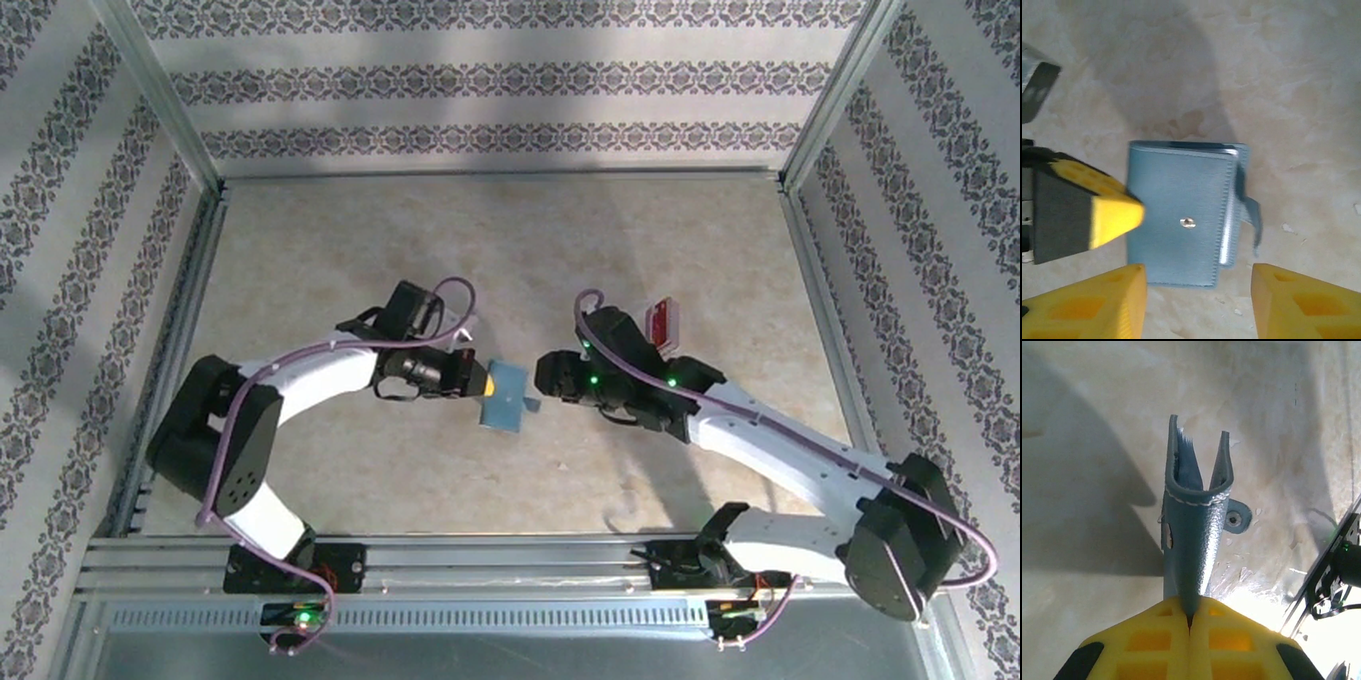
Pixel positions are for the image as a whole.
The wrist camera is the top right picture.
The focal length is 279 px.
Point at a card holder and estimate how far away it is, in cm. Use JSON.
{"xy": [1179, 212], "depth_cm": 18.7}
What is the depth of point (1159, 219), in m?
0.190
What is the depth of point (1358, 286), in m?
0.183
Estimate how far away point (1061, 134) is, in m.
0.370
